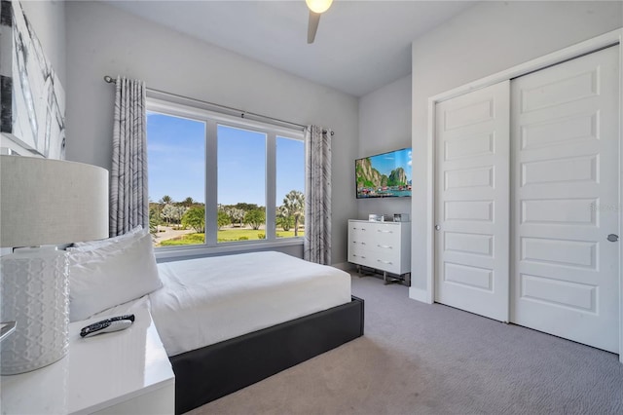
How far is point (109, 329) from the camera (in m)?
1.01
